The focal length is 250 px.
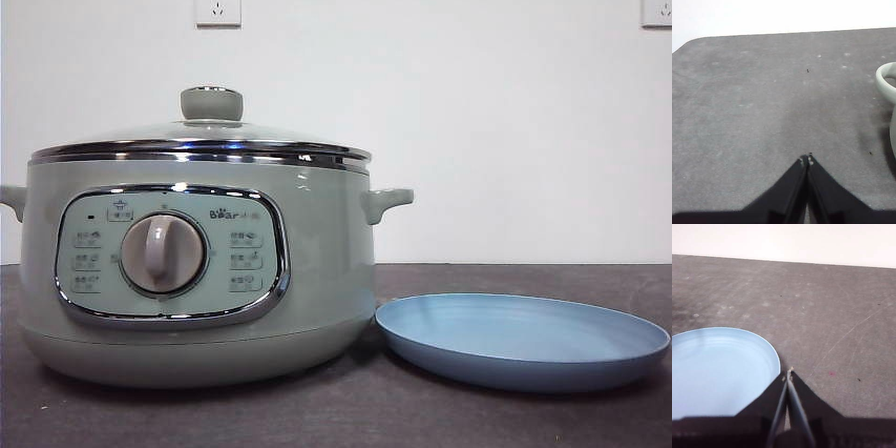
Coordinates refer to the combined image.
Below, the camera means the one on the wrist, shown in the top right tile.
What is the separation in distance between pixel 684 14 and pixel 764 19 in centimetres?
22.5

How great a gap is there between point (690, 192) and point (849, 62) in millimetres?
388

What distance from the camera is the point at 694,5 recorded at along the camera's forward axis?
2.367ft

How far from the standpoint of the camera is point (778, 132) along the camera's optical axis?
1.120ft

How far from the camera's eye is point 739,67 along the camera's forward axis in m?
0.55

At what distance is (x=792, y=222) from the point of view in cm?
8.6

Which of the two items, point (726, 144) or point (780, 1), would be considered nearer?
point (726, 144)

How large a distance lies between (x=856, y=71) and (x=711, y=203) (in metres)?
0.35

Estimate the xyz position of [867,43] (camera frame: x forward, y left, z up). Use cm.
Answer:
(60.0, -20.8, 16.9)

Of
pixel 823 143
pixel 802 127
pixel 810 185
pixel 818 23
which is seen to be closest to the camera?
pixel 810 185

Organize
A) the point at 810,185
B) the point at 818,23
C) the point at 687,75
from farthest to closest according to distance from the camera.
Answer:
the point at 818,23 > the point at 687,75 > the point at 810,185

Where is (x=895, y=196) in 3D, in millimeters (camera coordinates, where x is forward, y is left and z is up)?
(239, -111, -84)

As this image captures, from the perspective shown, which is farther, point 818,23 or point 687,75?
point 818,23

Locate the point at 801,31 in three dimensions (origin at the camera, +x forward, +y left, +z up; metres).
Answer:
(0.732, -0.052, 0.239)

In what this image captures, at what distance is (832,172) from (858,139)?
0.219 feet

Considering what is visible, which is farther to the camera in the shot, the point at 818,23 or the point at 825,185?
the point at 818,23

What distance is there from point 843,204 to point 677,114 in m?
0.38

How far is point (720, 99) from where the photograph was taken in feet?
1.42

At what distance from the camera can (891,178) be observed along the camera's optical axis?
0.26 m

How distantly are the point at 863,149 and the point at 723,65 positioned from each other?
38.1cm

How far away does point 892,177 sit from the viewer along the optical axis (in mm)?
258

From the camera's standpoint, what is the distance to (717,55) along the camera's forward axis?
616 millimetres

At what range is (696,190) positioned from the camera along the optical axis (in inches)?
10.76
